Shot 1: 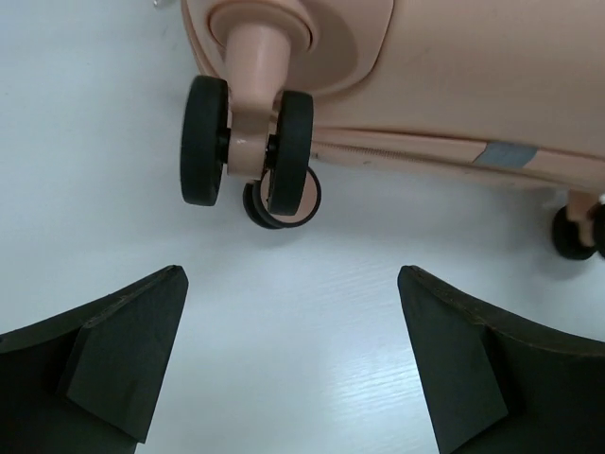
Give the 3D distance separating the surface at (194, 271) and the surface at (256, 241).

around 6 centimetres

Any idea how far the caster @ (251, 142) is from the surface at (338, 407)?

around 27 centimetres

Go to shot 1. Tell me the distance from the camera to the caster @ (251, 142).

around 16 centimetres

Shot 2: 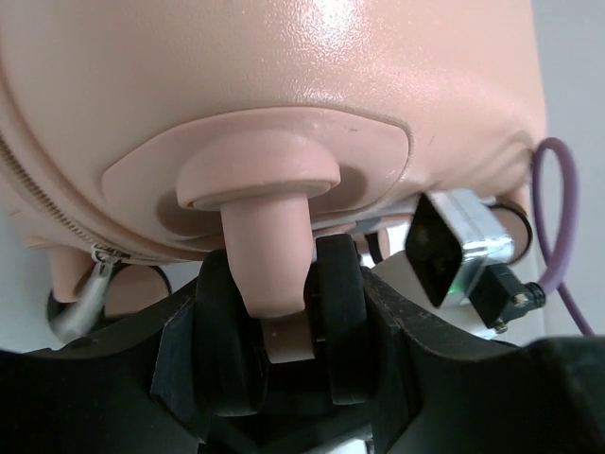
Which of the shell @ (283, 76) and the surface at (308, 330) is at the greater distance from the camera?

the surface at (308, 330)

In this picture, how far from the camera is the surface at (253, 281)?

around 10 centimetres

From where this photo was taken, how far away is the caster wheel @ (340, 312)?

around 10 centimetres

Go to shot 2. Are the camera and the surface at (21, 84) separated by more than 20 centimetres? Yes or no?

no

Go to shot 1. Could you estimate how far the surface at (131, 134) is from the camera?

around 33 centimetres

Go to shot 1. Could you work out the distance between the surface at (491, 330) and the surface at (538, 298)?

around 34 centimetres

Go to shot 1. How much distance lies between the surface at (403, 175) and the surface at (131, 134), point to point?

around 25 centimetres

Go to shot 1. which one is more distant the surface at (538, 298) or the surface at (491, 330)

the surface at (538, 298)

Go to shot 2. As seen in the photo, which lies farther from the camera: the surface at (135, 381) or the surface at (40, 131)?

the surface at (40, 131)

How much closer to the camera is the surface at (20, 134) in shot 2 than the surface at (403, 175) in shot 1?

25 centimetres

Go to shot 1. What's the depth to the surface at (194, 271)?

around 33 centimetres

